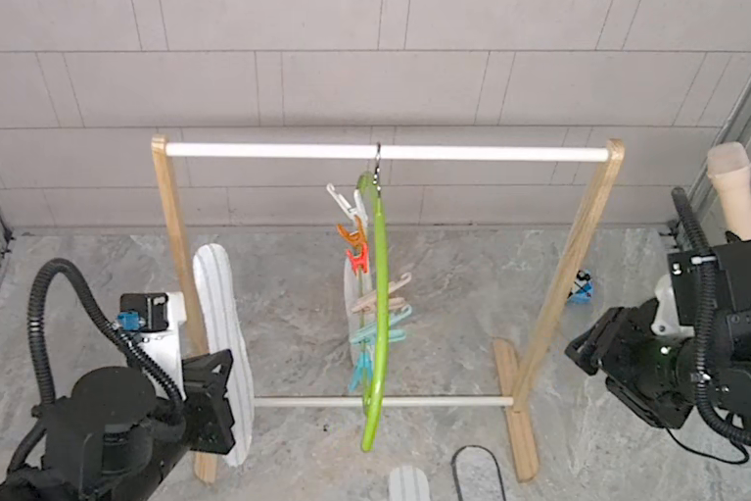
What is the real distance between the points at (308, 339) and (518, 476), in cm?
34.8
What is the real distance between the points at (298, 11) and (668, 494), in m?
0.795
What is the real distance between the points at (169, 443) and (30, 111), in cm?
71.0
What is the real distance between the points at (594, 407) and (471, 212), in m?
0.400
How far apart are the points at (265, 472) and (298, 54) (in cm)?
57.6
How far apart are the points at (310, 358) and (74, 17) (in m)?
0.577
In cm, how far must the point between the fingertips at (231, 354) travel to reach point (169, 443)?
13.8
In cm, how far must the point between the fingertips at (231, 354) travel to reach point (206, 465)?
31.4
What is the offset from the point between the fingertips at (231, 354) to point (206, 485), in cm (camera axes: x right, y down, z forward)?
-6.1, 19.1, 24.3
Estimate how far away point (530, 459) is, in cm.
94.6
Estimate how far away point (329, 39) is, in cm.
101.2
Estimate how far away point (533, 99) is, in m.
1.078
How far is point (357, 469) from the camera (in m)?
0.947
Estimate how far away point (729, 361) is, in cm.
49.7
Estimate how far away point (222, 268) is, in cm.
66.3
